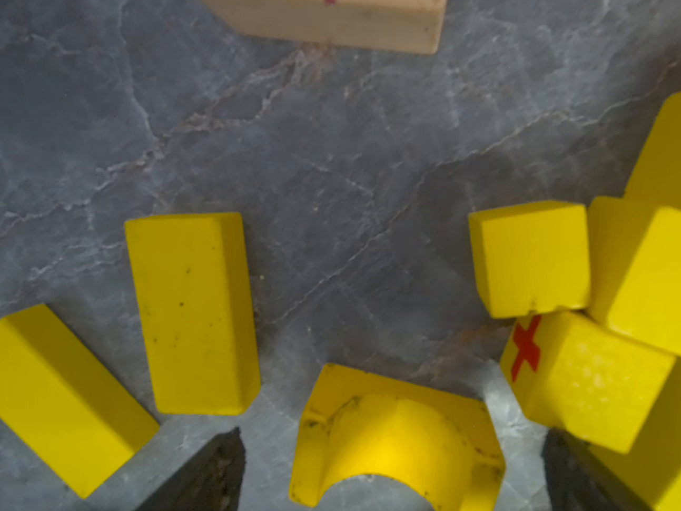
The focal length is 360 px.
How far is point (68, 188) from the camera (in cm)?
12.2
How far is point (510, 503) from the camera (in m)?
0.13
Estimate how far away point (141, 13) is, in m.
0.11
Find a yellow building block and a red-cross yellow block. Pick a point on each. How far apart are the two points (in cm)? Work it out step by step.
Yellow building block: pixel (33, 372), depth ≈ 12.0 cm
Red-cross yellow block: pixel (584, 377), depth ≈ 8.9 cm
Difference in the image plane ≈ 16.9 cm
Depth difference = 12.0 − 8.9 = 3.1 cm
Total distance = √(difference in the image plane² + depth difference²) = √(16.9² + 3.1²) = 17.2 cm
